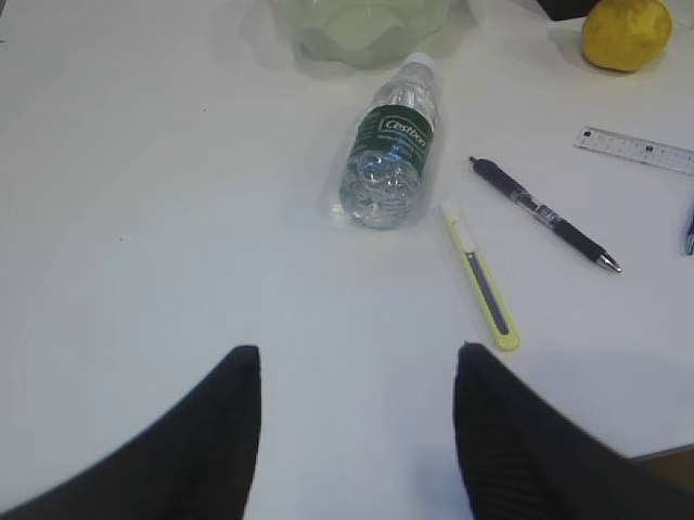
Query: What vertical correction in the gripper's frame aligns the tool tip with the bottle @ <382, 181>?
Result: The gripper should go 25 mm down.
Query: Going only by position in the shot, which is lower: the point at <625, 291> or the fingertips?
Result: The fingertips are lower in the shot.
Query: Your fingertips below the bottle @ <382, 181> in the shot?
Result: Yes.
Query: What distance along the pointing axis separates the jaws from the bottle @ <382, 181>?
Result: Roughly 276 mm ahead of the tips.
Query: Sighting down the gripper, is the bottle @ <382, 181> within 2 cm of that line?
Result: no
